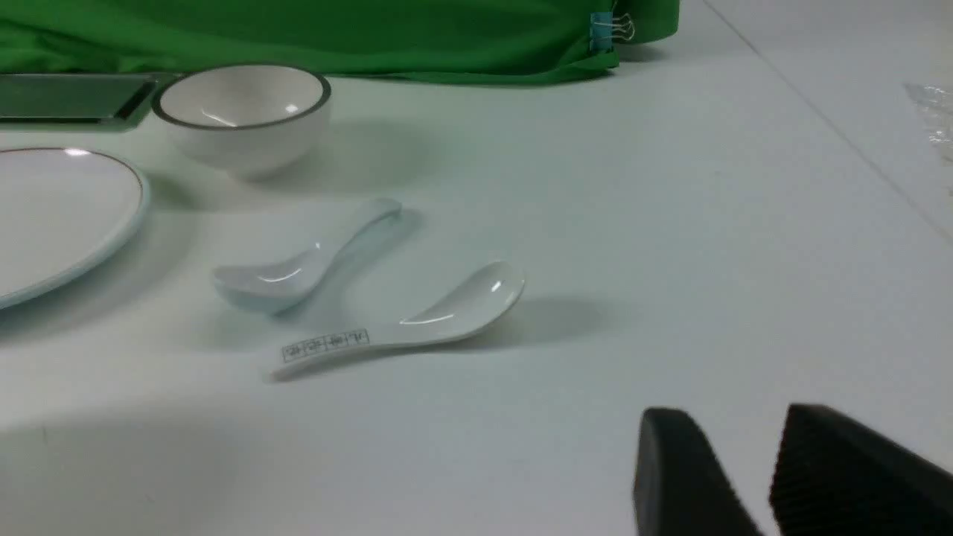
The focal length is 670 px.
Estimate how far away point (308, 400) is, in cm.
30.0
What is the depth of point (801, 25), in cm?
77.3
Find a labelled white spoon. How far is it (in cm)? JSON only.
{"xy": [467, 310], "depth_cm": 34.3}
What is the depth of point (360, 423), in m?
0.291
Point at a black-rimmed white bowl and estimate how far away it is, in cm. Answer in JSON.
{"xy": [243, 112], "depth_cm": 48.3}
